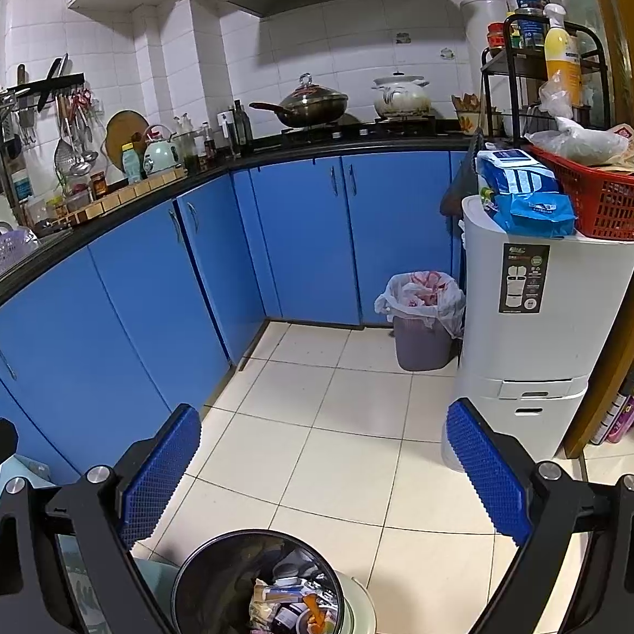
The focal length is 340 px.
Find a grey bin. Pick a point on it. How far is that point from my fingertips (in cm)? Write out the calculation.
Where the fingertips would meet: pixel (325, 404), depth ≈ 12.9 cm
Grey bin: pixel (421, 348), depth ≈ 114.5 cm
Forward = object depth − fingertip depth = 114.5 − 12.9 = 101.6 cm
Right of the fingertips ≈ 34.9 cm
Down from the fingertips ≈ 9.3 cm
Straight-line distance = √(forward² + right² + down²) = √(101.6² + 34.9² + 9.3²) = 107.8 cm
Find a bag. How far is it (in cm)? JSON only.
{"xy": [536, 213], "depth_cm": 39.5}
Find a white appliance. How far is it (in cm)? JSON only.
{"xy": [542, 302], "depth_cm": 49.1}
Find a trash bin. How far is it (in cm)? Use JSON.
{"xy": [219, 584], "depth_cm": 37.0}
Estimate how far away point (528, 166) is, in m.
0.422
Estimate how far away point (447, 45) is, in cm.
111.0
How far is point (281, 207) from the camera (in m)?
1.258
